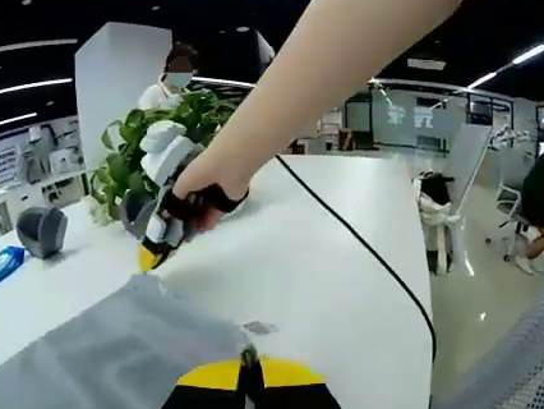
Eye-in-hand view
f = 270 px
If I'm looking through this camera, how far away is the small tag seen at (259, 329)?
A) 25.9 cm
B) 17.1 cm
A
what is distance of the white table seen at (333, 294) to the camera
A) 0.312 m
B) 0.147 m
A
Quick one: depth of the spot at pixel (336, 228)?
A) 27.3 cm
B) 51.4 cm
B
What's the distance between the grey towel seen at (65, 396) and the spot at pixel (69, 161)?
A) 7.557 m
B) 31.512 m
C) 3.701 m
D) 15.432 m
C
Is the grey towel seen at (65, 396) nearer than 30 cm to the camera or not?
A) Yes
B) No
A
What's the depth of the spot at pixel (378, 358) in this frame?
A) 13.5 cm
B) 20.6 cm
B
